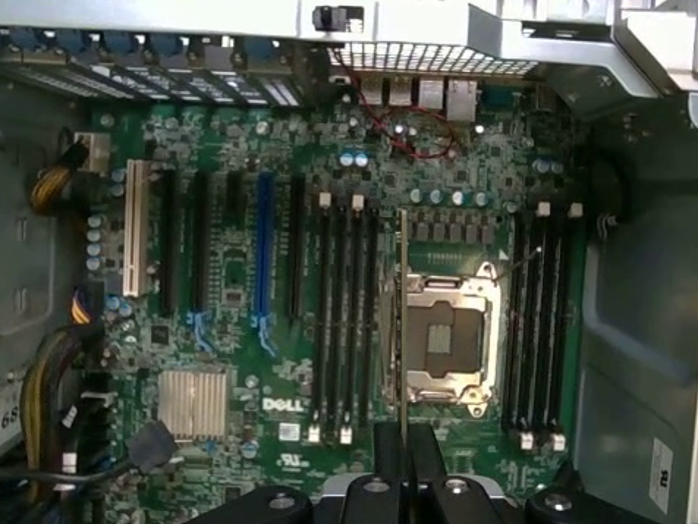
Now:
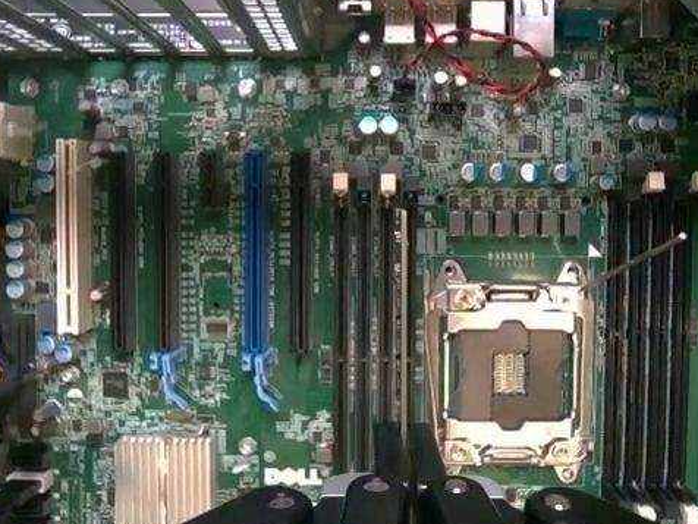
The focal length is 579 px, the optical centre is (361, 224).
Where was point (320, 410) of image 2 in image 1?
[304, 358]
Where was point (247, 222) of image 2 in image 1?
[258, 223]
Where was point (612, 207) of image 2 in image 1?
[517, 225]
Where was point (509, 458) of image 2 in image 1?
[436, 398]
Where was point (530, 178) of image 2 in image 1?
[459, 202]
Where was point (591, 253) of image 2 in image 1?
[501, 256]
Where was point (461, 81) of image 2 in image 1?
[413, 132]
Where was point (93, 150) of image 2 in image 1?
[153, 168]
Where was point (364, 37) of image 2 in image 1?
[346, 98]
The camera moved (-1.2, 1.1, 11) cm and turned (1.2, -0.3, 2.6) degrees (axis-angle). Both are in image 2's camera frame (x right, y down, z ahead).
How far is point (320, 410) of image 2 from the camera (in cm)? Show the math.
In image 1: (304, 358)
Lens distortion: small
With the camera's turn undone = (304, 358) rotated by (-1.2, 0.3, -2.6) degrees = (313, 373)
Parallax in y = 373 - 410 = -37 px
Pixels from centre = 373 - 224 = 149 px
Depth = (focal length * move down - pixels from centre * move ahead) / parallax = (579 * 1.1 - 149 * 11) / (-37) = (636.9 - 1639) / (-37) = -1002.1 / (-37) = 27.1 cm
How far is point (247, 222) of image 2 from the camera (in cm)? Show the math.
In image 1: (258, 223)
Lens distortion: small
With the camera's turn undone = (258, 223) rotated by (-1.2, 0.3, -2.6) degrees = (261, 240)
Parallax in y = 240 - 222 = 18 px
Pixels from centre = 240 - 224 = 16 px
Depth = (focal length * move down - pixels from centre * move ahead) / parallax = (579 * 1.1 - 16 * 11) / 18 = (636.9 - 176) / 18 = 460.9 / 18 = 25.6 cm
